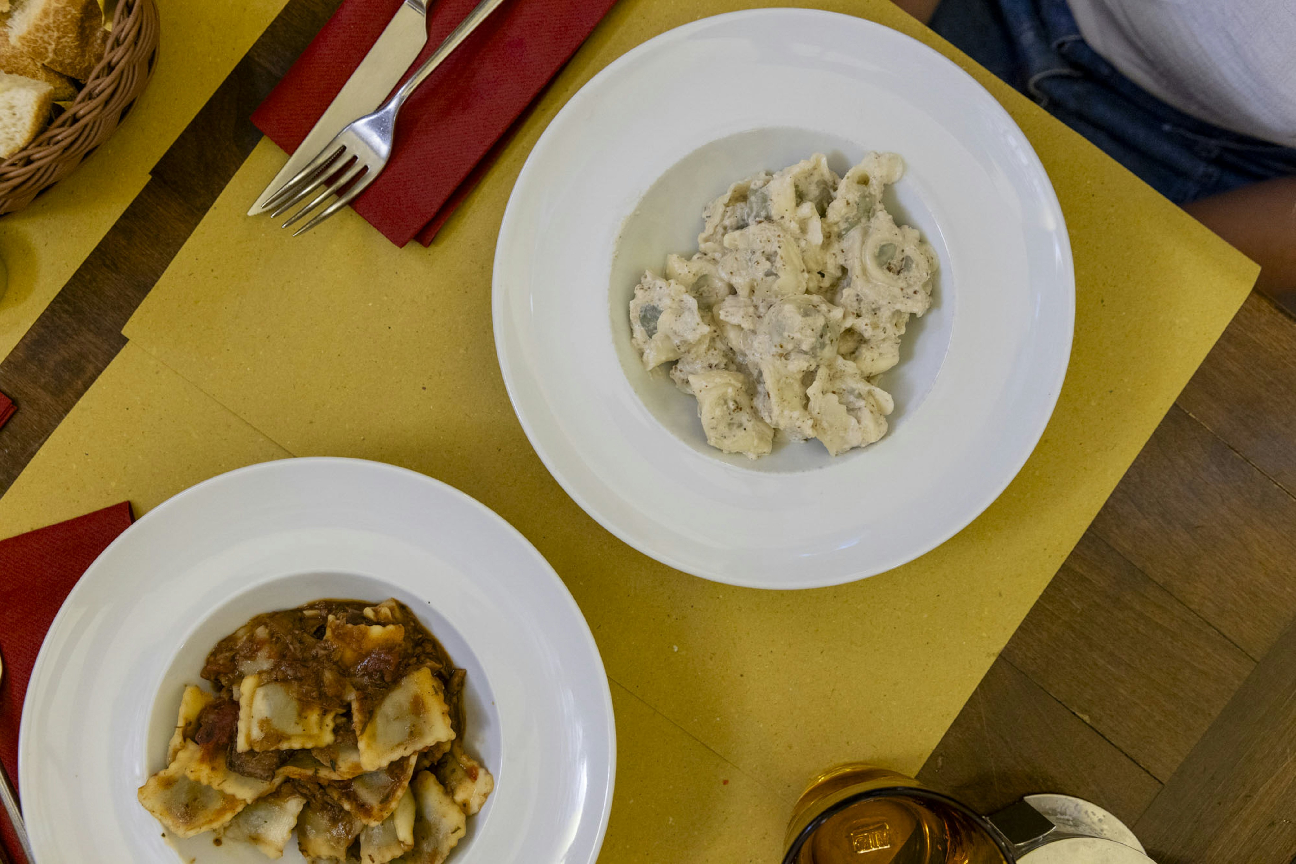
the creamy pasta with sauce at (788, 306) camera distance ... 43.3cm
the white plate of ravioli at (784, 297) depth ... 44.1cm
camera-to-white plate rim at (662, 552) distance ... 44.1cm
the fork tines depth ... 48.2cm
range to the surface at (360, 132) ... 47.2cm
